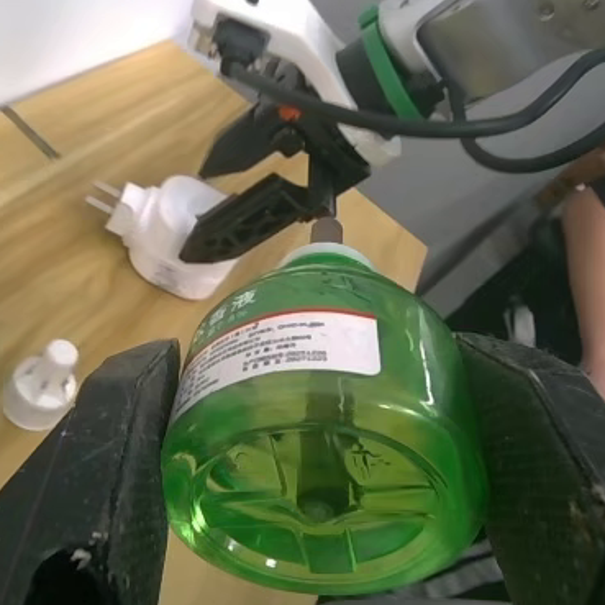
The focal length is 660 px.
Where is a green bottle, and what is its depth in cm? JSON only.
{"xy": [325, 471], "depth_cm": 8.0}
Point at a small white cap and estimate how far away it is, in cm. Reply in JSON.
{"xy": [41, 389], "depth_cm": 26.3}
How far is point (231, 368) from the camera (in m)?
0.082
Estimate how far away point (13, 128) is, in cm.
38.3
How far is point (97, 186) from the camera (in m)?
0.390
